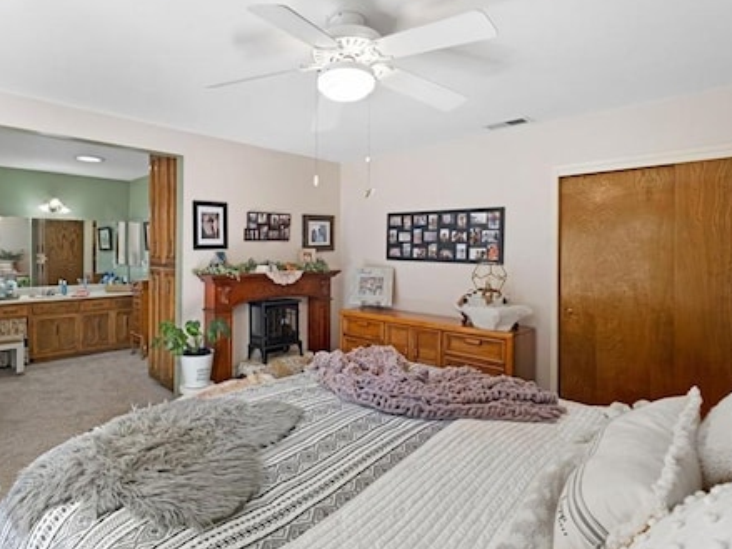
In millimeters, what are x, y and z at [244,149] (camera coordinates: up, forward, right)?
(1189, 4040, -1171)

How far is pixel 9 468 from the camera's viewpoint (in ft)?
8.16

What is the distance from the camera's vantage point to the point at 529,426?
186 centimetres

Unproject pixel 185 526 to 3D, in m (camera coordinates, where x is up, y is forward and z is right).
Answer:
(-0.58, 1.01, -0.42)

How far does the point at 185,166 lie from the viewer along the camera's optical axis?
3.57m

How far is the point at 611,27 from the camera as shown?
2098 mm

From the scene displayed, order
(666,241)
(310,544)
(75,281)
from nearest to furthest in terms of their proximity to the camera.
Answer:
(310,544), (666,241), (75,281)

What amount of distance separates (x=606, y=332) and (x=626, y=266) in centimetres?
50

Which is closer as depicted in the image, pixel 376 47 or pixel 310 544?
pixel 310 544

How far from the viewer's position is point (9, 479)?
2.37 meters

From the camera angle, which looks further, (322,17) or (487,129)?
(487,129)

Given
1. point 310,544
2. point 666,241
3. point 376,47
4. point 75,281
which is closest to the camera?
point 310,544

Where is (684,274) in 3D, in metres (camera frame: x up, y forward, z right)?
(0.02, 3.24, 2.02)

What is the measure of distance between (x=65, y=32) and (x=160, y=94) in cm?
86

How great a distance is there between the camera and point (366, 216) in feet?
16.0

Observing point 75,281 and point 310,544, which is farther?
point 75,281

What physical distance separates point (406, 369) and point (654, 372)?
6.74 feet

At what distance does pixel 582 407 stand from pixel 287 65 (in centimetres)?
217

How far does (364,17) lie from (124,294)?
494 cm

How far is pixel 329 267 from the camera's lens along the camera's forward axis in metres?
4.81

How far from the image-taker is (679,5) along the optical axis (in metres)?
1.95

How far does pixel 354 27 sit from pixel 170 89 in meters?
1.46

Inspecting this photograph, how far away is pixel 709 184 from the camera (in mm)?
3115
